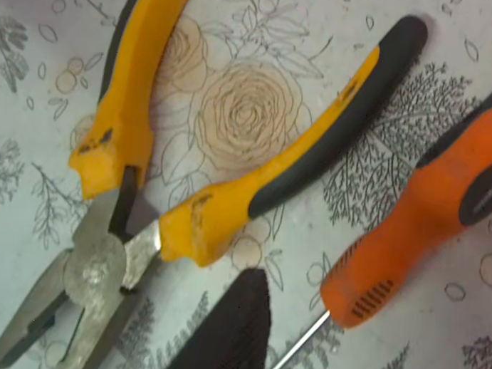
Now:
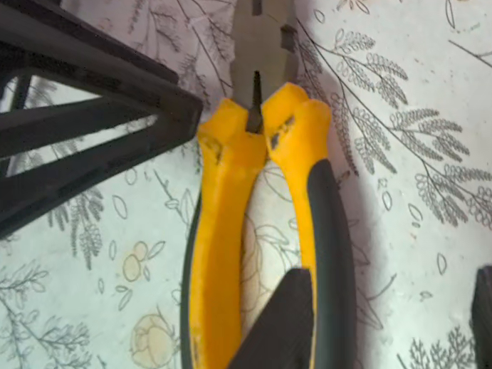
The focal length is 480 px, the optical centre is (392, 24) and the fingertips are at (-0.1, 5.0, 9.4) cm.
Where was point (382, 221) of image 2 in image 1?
[318, 1]
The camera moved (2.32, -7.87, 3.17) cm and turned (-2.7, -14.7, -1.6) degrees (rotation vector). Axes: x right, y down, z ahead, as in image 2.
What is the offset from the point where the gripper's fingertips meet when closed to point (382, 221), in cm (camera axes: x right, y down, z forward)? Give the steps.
Same point in image 1: (318, 1)
Lens distortion: small
With the camera's turn undone = (318, 1) rotated by (2.7, 14.7, 1.6) degrees = (443, -22)
Parallax in y = -22 - 221 = -243 px
Pixels from centre = -22 - 24 = -46 px
Depth = (focal length × move down - pixels from centre × move ahead) / parallax = (480 × (-7.87) - (-46) × 3.17) / (-243) = (-3777.6 - (-145.82)) / (-243) = -3631.78 / (-243) = 14.9 cm
Right of the camera ≈ -0.3 cm
Down from the camera ≈ 5.7 cm
Offset = (right, down, depth) - fingertips = (-0.3, 5.7, 14.9) - (-0.1, 5.0, 9.4) = (-0.2, 0.7, 5.5) cm
Between the fingers? no
